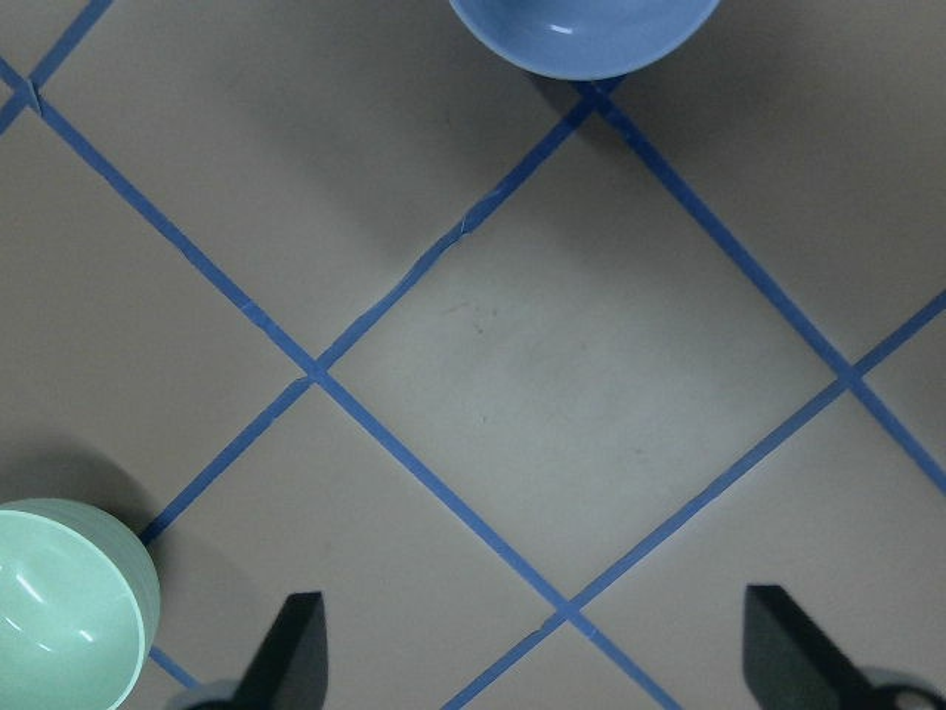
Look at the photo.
The forward distance from the fingertips along the gripper's pointing direction to the blue bowl at (553, 37) is 24.0 centimetres.
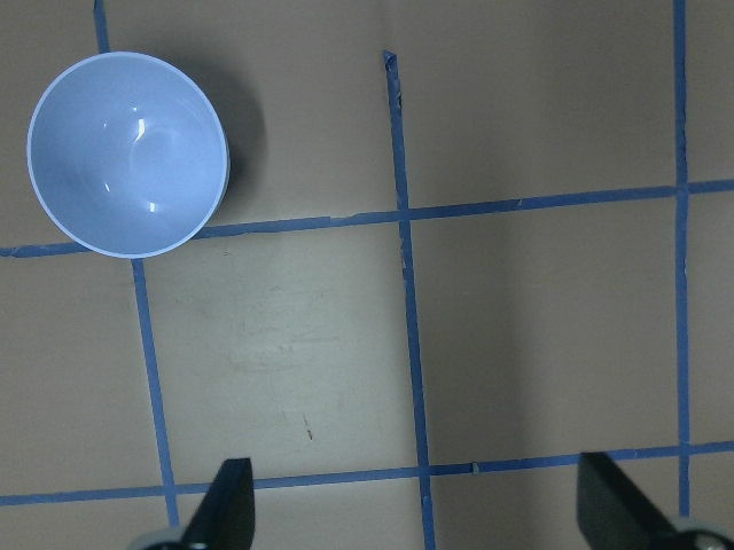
The forward distance from the fingertips along the gripper's pointing direction to the blue bowl at (129, 155) is 30.7 centimetres.
